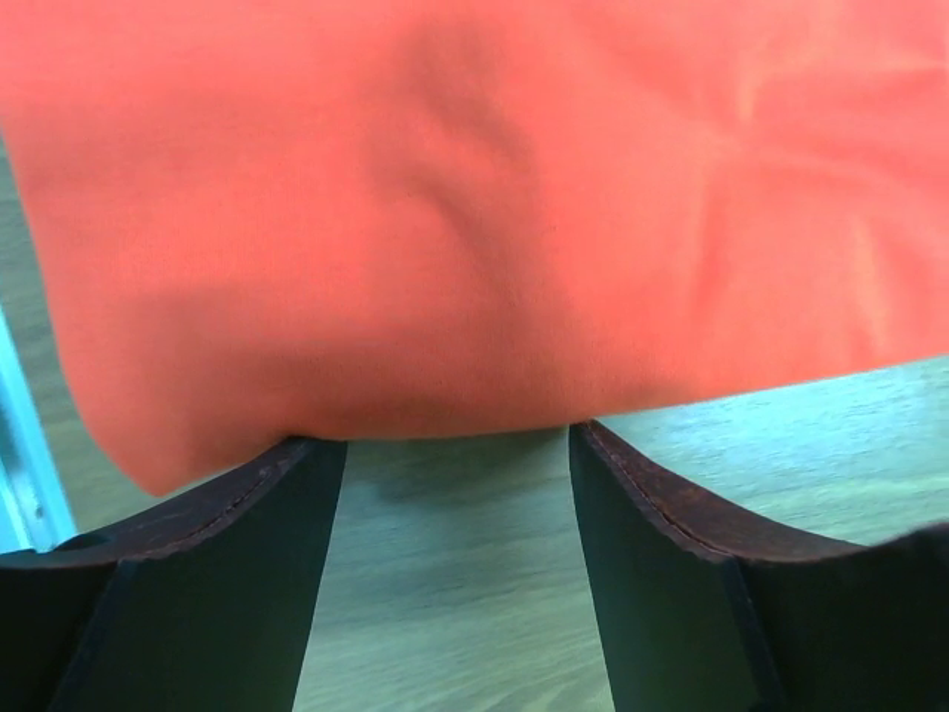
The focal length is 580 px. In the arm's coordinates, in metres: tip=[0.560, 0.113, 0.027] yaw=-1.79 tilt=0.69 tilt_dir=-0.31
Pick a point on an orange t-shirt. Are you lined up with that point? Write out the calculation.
Orange t-shirt: pixel (475, 206)
Where the gripper would land, going straight down: (455, 427)
Offset right in the picture ≈ 0.005 m
Offset up in the picture ≈ 0.054 m
Picture right, in the arm's axes = (cos(yaw), sin(yaw)) = (cos(-1.79), sin(-1.79)) = (-0.217, -0.976)
Picture up, in the arm's axes = (-sin(yaw), cos(yaw)) = (0.976, -0.217)
Move = offset right × picture right + offset up × picture up = 0.005 × (-0.217, -0.976) + 0.054 × (0.976, -0.217) = (0.052, -0.017) m
Target = tip + move = (0.560, 0.113) + (0.052, -0.017) = (0.612, 0.096) m
Length of the move = √(0.052² + (-0.017)²) = 0.055 m
Lined up (within 0.02 m)? 0.055 ≥ 0.02, so no
